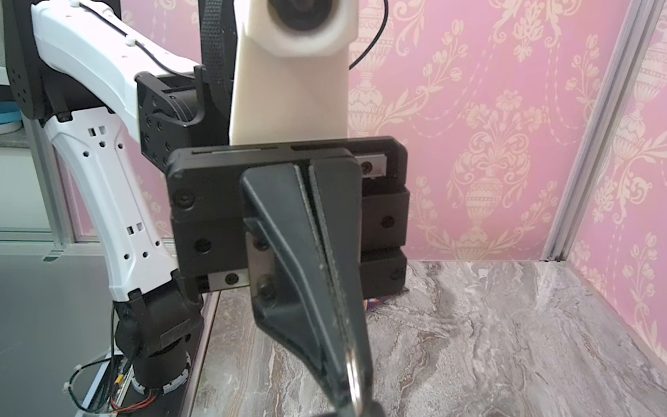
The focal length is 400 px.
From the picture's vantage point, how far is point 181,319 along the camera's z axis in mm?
480

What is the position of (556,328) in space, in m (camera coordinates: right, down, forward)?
(0.386, 0.194, 0.675)

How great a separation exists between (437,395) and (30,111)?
0.571 metres

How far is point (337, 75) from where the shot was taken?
0.525 ft

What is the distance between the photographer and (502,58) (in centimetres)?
70.8

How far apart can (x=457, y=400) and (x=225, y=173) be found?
519mm

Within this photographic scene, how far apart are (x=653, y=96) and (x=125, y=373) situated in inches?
36.68

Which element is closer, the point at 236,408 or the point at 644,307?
the point at 236,408

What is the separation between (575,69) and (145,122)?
0.758m

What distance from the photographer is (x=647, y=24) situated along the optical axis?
26.35 inches

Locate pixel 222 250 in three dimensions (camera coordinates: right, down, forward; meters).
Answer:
(-0.045, 0.016, 0.170)

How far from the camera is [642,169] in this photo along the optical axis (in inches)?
27.13

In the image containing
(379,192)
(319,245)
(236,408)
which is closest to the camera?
(319,245)

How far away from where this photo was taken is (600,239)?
2.587ft

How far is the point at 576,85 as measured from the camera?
0.737 meters

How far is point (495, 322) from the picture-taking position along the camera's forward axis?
0.680 meters

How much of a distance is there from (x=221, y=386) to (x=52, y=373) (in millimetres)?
217

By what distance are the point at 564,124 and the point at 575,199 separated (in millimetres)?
161

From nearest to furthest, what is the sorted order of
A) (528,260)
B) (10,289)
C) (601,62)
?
(10,289)
(601,62)
(528,260)

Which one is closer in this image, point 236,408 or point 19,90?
point 19,90

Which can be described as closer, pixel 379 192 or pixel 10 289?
pixel 379 192

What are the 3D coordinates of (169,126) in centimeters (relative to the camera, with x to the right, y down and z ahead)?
(-10.6, -5.1, 26.8)

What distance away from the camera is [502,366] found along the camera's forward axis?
599 mm
